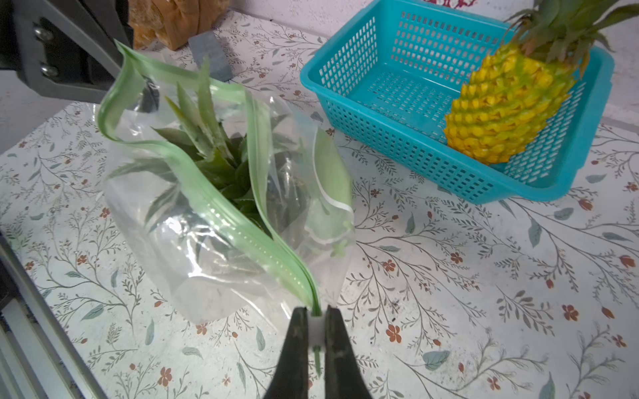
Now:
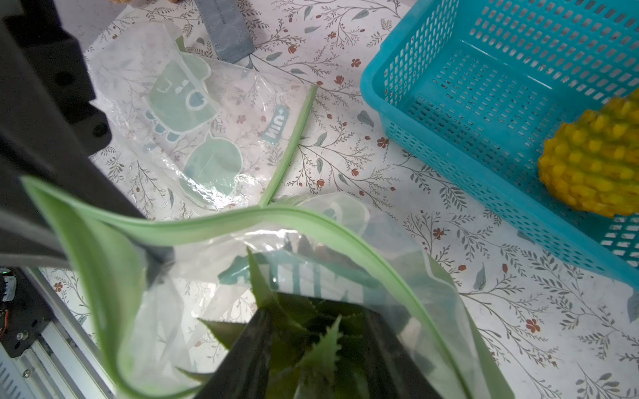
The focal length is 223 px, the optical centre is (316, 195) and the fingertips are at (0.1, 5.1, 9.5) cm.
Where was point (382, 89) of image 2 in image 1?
[321, 83]
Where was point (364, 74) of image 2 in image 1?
[303, 69]
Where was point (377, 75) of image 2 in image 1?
[314, 68]
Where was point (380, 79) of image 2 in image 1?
[317, 72]
